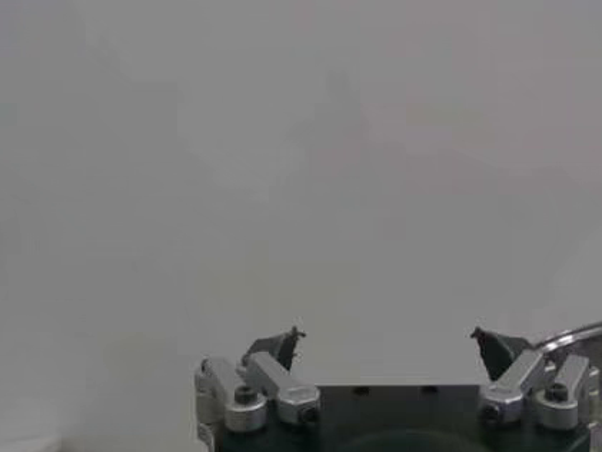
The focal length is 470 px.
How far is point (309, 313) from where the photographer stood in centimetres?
65.0

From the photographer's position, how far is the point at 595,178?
0.573 meters

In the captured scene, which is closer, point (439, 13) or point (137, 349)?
point (439, 13)

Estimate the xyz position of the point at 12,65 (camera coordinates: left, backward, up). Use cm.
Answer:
(38.5, -68.7, 21.6)

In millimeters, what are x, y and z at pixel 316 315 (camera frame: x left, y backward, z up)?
(-23, -649, -123)

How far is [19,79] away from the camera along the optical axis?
687 millimetres

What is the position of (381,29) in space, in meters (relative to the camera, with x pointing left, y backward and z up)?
(-0.105, -0.604, 0.255)

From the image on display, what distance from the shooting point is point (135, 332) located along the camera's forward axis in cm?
68.8

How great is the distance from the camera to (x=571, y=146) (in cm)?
57.5

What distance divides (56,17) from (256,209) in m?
0.368

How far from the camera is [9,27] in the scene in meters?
0.683

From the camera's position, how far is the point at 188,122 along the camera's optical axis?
0.657 m

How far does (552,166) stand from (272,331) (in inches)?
17.23

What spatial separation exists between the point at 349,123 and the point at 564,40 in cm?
29.6

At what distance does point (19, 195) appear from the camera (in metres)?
0.698

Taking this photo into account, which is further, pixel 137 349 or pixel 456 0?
pixel 137 349

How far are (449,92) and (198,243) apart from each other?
39.4cm

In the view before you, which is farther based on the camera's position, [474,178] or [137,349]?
[137,349]

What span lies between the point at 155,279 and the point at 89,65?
301 millimetres

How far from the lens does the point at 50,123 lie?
685 millimetres

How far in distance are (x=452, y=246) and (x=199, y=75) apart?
40.8 cm
